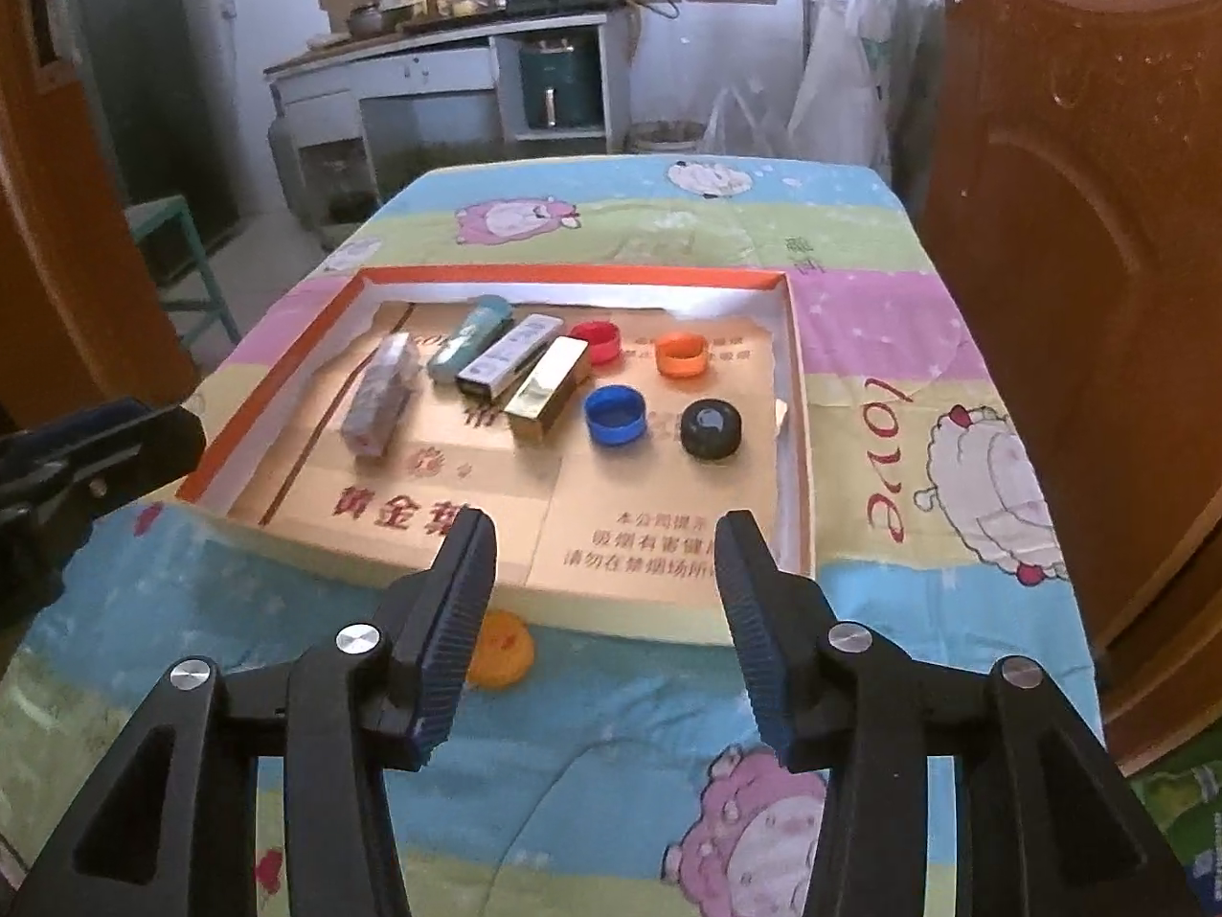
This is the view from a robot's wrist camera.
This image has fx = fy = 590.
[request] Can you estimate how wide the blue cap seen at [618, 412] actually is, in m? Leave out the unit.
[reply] 0.030
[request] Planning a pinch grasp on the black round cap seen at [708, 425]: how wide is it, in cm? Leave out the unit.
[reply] 2.9
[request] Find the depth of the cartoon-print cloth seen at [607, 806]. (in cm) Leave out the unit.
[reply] 16.0
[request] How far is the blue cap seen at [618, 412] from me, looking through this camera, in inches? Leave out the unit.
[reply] 11.5
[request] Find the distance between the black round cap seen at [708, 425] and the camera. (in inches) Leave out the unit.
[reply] 10.8
